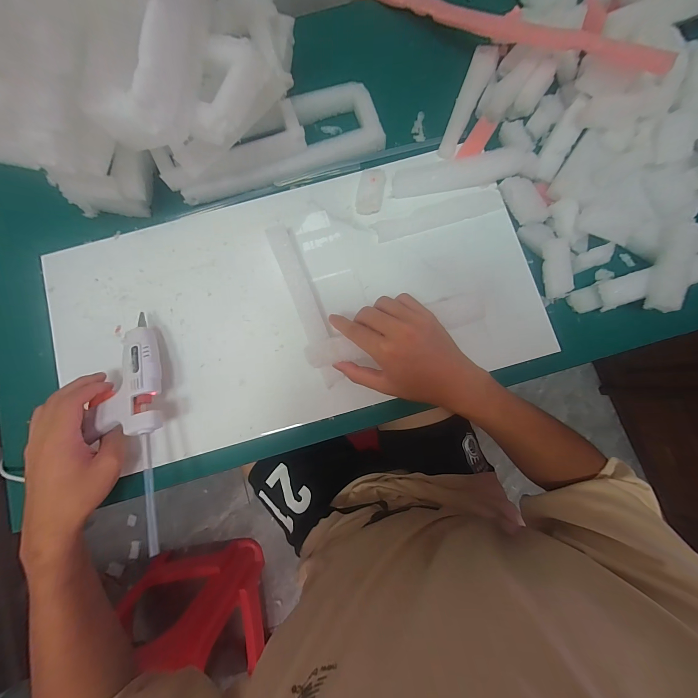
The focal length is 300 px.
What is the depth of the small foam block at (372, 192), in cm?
39.1
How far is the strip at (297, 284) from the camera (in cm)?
37.4
